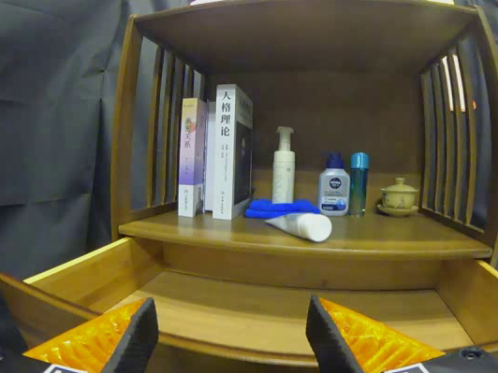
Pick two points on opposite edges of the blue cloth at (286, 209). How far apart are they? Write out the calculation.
True size: about 12.9 cm
Edges: (246, 209), (317, 209)
Size in the image = 317 - 246 = 71 px
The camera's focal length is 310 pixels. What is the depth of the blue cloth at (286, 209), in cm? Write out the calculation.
Distance from the camera = focal length * true size / size in the image = 310 * 12.9 / 71 = 56.3 cm
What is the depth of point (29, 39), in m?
0.750
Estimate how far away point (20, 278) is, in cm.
69.6
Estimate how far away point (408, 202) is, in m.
0.545
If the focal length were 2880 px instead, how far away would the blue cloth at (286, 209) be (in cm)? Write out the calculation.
Distance from the camera = focal length * true size / size in the image = 2880 * 12.9 / 71 = 523.3 cm
